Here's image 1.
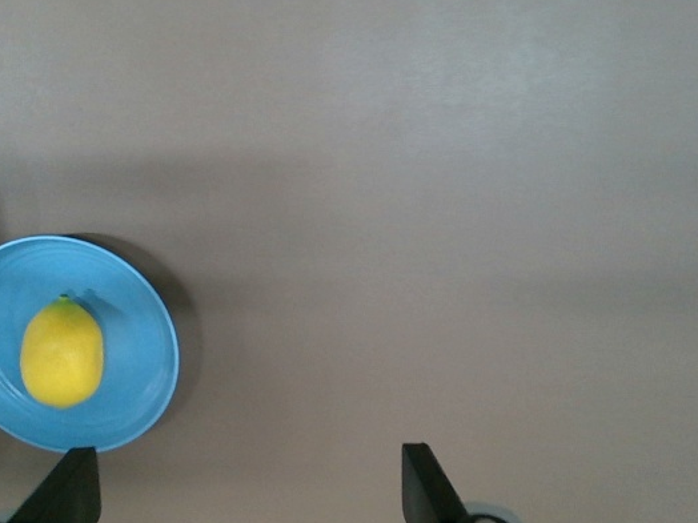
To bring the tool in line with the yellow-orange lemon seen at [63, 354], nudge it left.
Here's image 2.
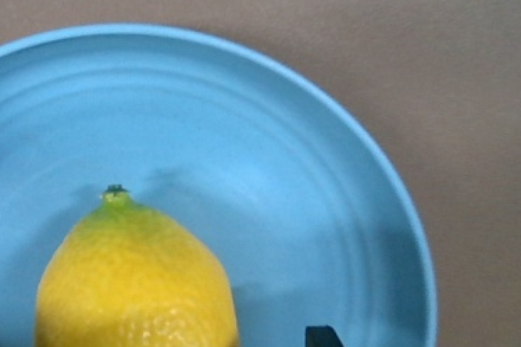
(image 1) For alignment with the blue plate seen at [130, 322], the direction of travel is left.
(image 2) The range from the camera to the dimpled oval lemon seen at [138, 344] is 0.13 m.
